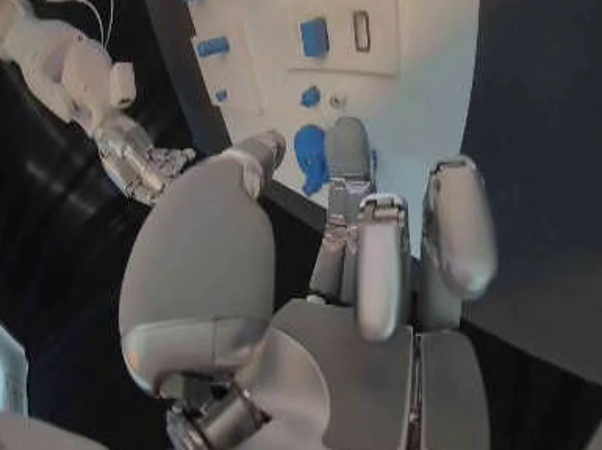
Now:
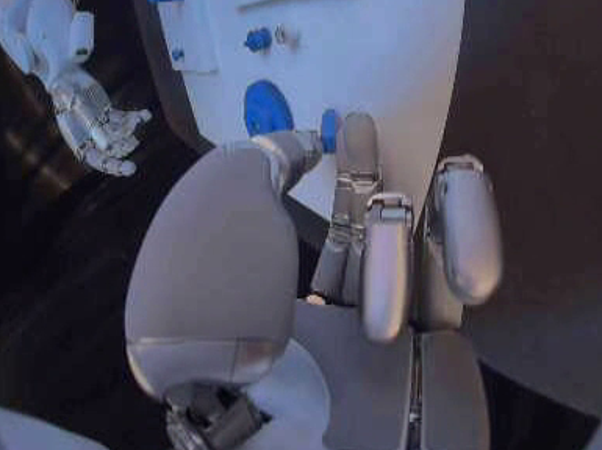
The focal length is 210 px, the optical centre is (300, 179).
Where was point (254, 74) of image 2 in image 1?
[304, 121]
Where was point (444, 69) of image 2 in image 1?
[457, 133]
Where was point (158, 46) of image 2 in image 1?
[193, 82]
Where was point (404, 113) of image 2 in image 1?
[428, 160]
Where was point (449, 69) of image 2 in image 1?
[460, 133]
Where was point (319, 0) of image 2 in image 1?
[365, 77]
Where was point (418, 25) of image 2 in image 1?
[439, 104]
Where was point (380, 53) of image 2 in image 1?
[412, 120]
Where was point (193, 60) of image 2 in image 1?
[238, 101]
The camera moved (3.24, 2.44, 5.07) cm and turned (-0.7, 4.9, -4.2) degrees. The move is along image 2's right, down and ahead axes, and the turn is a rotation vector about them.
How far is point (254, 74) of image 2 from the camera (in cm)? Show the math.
Same point in image 1: (304, 121)
Lens distortion: too large to triangulate
Estimated depth ~ 19.5 cm
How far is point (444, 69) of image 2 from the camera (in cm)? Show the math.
Same point in image 1: (457, 133)
Lens distortion: too large to triangulate
Estimated depth ~ 8.7 cm
